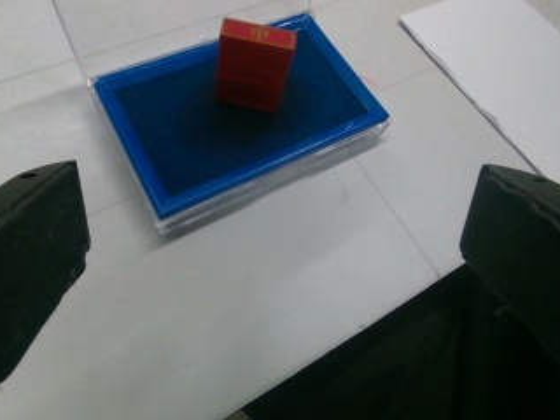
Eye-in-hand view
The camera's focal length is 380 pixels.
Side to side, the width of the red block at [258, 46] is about 1.2 in.
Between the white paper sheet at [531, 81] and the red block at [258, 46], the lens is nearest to the red block.
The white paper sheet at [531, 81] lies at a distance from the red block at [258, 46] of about 8.0 in.
